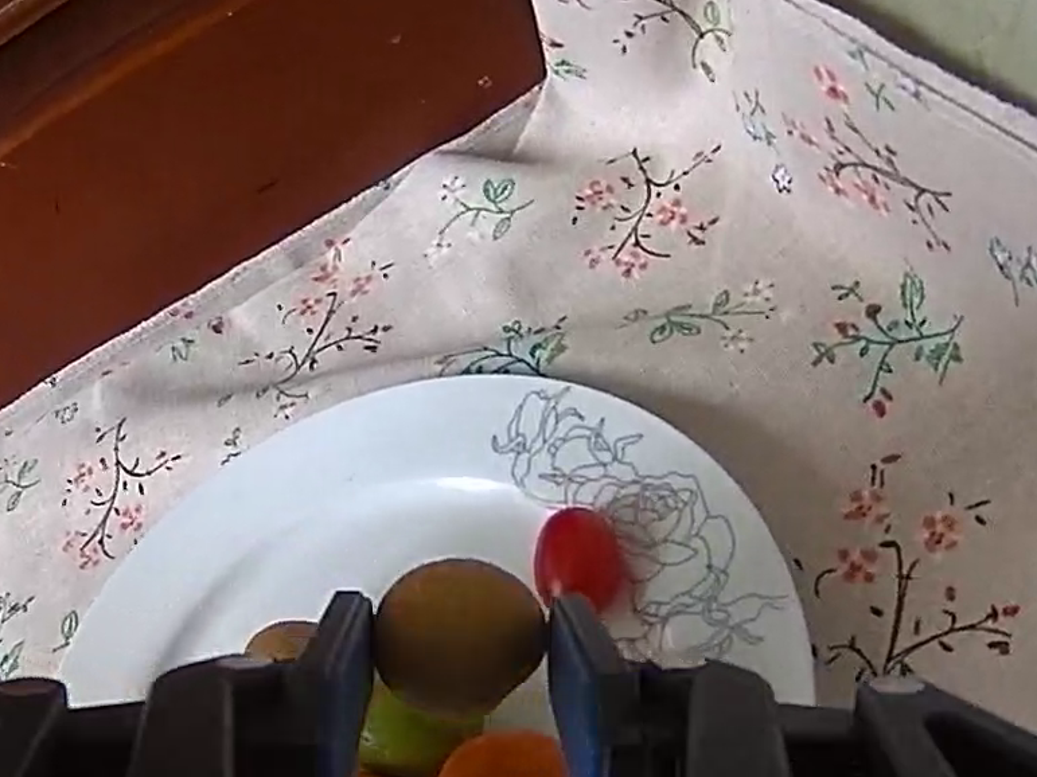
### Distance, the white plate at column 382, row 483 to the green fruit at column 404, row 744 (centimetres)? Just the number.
9.1

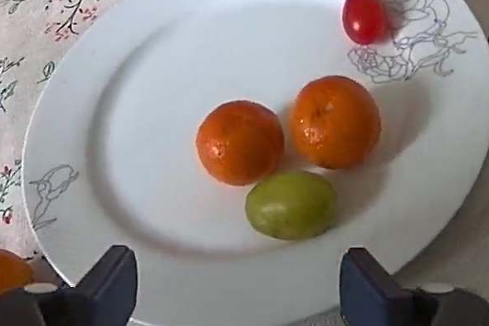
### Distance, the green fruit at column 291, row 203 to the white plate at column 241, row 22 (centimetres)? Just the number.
12.2

